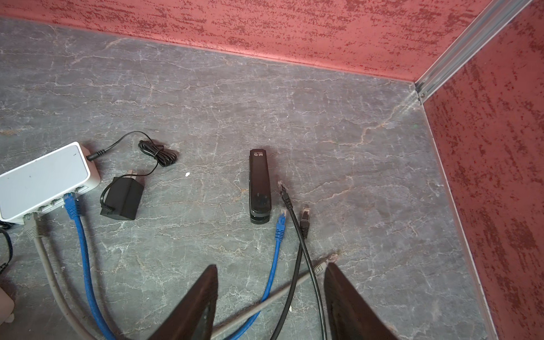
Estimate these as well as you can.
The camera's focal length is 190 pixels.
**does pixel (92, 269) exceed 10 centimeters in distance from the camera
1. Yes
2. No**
1.

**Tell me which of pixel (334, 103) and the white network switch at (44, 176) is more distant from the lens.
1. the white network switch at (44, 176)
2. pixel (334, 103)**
2.

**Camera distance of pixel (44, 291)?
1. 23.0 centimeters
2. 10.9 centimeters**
1.

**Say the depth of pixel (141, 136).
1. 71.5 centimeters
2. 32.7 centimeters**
2.

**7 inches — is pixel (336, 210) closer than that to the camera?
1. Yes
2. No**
2.

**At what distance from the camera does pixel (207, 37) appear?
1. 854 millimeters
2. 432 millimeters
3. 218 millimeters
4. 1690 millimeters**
2.

